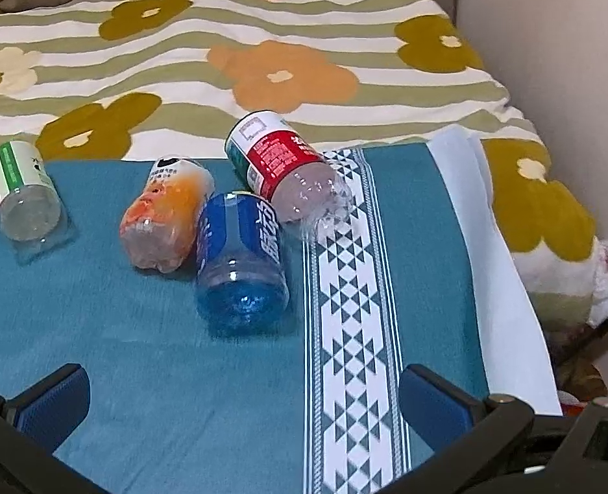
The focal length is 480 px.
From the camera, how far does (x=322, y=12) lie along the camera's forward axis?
1.100 m

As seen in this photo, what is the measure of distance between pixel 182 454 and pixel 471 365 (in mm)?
212

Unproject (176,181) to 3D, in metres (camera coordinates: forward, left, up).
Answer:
(0.370, 0.099, 0.052)

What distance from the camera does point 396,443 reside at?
0.974 ft

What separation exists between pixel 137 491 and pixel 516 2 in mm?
1198

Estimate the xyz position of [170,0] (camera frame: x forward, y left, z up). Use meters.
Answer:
(1.096, 0.323, 0.640)

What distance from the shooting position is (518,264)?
50.0 cm

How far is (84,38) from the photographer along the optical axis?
103.2 centimetres

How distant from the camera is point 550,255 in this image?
1.665 ft

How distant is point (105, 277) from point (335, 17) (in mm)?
944

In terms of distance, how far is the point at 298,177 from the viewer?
0.374m

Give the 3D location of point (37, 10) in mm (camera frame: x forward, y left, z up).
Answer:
(1142, 756, 713)

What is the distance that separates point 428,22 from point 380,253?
2.762ft

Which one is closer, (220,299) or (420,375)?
(420,375)

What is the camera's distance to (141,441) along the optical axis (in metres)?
0.289

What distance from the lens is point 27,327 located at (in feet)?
1.107

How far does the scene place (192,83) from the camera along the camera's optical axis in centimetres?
79.8

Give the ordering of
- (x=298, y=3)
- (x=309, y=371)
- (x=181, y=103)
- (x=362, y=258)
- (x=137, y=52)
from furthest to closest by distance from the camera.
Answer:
(x=298, y=3) > (x=137, y=52) > (x=181, y=103) > (x=362, y=258) > (x=309, y=371)

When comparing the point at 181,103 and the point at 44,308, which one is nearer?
the point at 44,308

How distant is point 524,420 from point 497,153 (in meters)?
0.569

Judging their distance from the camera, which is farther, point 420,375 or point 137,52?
point 137,52

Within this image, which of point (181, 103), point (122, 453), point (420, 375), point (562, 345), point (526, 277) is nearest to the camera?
point (420, 375)

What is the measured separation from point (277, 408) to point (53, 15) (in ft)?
4.227
